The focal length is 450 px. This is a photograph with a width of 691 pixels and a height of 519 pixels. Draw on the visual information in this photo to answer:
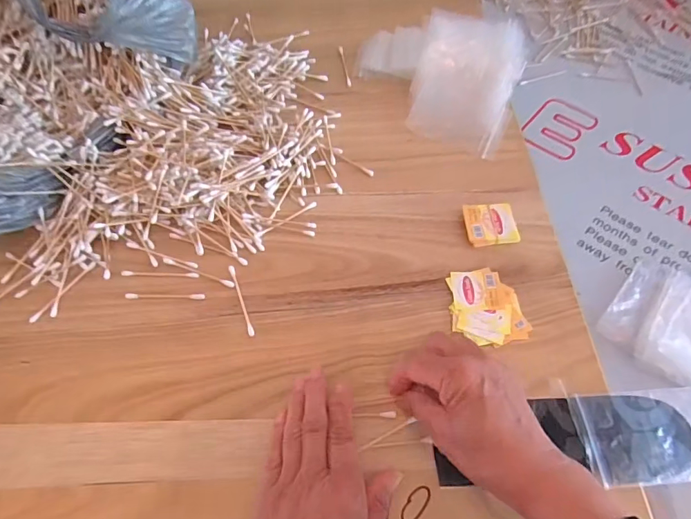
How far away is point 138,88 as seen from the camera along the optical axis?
0.44 meters

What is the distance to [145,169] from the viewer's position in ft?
1.39

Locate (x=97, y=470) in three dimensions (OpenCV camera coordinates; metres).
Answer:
(-0.184, 0.157, 0.330)

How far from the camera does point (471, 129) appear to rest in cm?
49.2

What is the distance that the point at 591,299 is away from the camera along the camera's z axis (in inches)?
18.29

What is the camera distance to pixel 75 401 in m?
0.35

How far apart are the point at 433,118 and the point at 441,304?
0.22 m

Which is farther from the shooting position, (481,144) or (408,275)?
(481,144)

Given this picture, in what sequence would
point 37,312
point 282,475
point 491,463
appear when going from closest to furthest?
point 491,463, point 282,475, point 37,312

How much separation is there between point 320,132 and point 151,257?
219 mm

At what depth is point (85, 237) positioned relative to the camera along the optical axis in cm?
41.3

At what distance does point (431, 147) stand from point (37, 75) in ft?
1.34

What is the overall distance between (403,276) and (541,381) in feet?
0.46

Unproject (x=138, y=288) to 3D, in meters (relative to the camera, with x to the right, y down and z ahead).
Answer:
(-0.187, 0.026, 0.401)

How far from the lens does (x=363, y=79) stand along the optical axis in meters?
0.54

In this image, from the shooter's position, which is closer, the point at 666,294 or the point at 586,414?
the point at 586,414

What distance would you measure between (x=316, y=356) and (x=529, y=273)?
209 millimetres

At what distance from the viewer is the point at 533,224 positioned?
0.44 meters

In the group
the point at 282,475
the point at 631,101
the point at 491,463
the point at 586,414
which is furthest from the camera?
the point at 631,101

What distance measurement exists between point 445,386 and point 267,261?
0.659ft

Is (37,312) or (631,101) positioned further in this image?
(631,101)

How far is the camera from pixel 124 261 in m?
0.41

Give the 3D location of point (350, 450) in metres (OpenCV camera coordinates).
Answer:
(0.003, 0.129, 0.306)
